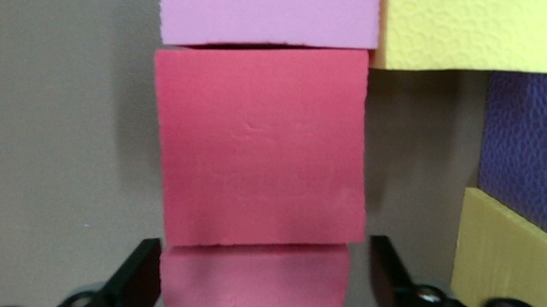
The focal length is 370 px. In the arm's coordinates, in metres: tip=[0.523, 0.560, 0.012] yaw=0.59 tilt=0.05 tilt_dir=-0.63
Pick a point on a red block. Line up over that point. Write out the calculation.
Red block: pixel (260, 156)
Where the gripper would land: (266, 244)
Error right in the picture ≈ 0.001 m
Error up in the picture ≈ 0.054 m
Picture right, in the arm's axes = (cos(yaw), sin(yaw)) = (cos(0.59), sin(0.59)) = (0.831, 0.556)
Picture up, in the arm's axes = (-sin(yaw), cos(yaw)) = (-0.556, 0.831)
Move = error right × picture right + error up × picture up = 0.001 × (0.831, 0.556) + 0.054 × (-0.556, 0.831) = (-0.029, 0.045) m
Goal = tip + move = (0.523, 0.560) + (-0.029, 0.045) = (0.494, 0.605) m
Length of the move = √((-0.029)² + 0.045²) = 0.054 m
Lined up before the move (within 0.02 m)? 0.054 ≥ 0.02, so no
